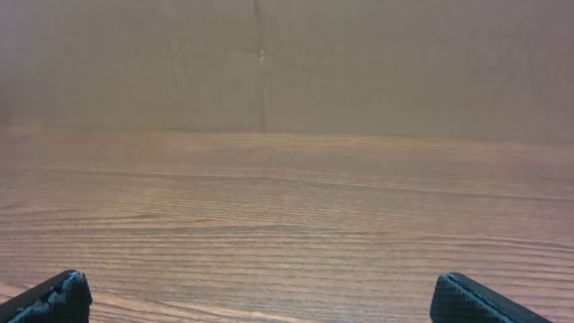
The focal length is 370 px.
> Which of the two, point <106, 65> or point <538, 166>, is further from the camera?
(a) point <106, 65>
(b) point <538, 166>
a
> How far is point <179, 305> from where the picture was taken?
(a) 161 mm
(b) 317 mm
b
> Where along the depth axis is point <433, 111>, counting from the camera?
(a) 597 mm
(b) 359 mm
a
> Distance of point <433, 111> relative to point <82, 80>?
(a) 302 mm
(b) 596 mm
b
> How far off is point <82, 80> from whoever took this picture?
(a) 629 mm
(b) 163 mm
(c) 320 mm
a
> Can you tell how far point <71, 148> is from the camera?
(a) 331 mm
(b) 597 mm
(c) 184 mm
(d) 1076 mm
b
> Find the distance between point <89, 116> and point <106, 65>.
(a) 195 mm
(b) 116 mm
b
